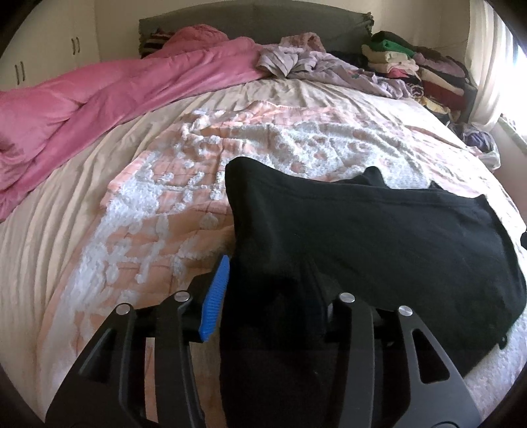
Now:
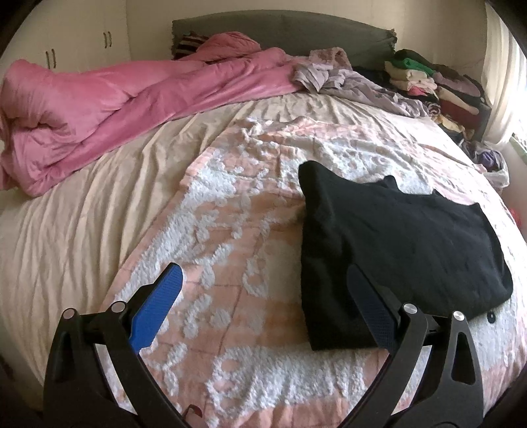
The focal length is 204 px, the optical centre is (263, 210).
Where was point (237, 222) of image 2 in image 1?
[148, 256]
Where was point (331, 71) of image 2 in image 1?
[301, 54]
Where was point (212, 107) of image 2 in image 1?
[164, 103]
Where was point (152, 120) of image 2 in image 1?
[100, 126]
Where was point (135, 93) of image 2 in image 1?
[85, 100]
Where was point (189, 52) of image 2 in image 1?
[154, 50]
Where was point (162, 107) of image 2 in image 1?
[111, 110]
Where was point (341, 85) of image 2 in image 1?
[312, 67]
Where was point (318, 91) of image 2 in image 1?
[286, 76]
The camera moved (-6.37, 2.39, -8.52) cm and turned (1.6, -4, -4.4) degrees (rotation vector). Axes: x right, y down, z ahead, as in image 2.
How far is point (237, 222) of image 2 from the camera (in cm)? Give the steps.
Same point in image 1: (148, 256)
Lens distortion: too large to triangulate
Estimated depth: about 25.1 cm
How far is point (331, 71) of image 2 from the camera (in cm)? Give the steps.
Same point in image 1: (301, 54)
Lens distortion: too large to triangulate
Estimated depth: about 76.8 cm
